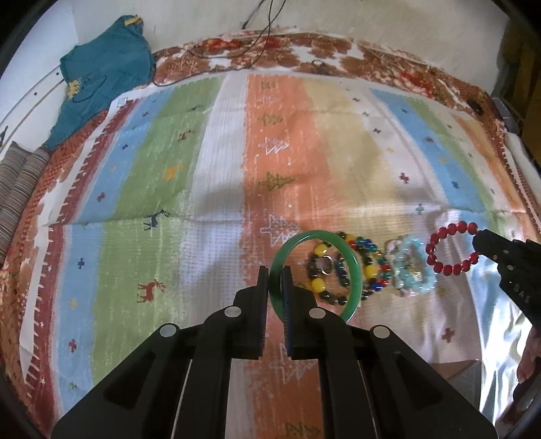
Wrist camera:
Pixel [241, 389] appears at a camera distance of 135 millimeters.
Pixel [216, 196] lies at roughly 236 millimeters from the camera.
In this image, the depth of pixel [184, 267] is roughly 192 millimeters.
